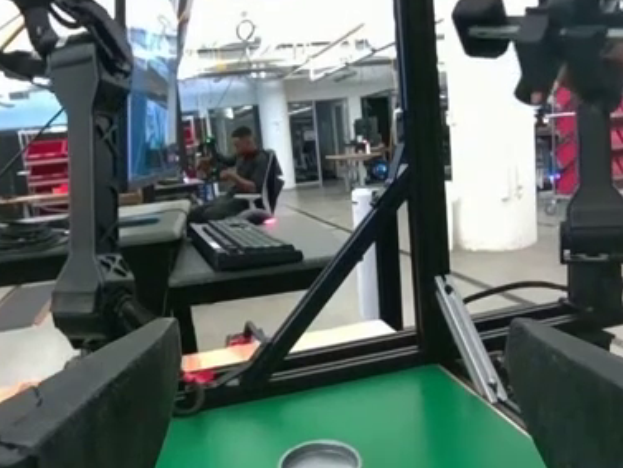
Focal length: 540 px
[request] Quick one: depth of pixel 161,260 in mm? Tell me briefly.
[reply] 908 mm, roughly.
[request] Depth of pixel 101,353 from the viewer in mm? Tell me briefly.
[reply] Maybe 85 mm.
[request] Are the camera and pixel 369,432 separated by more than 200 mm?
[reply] yes
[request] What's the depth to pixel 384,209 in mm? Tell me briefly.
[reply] The depth is 592 mm.
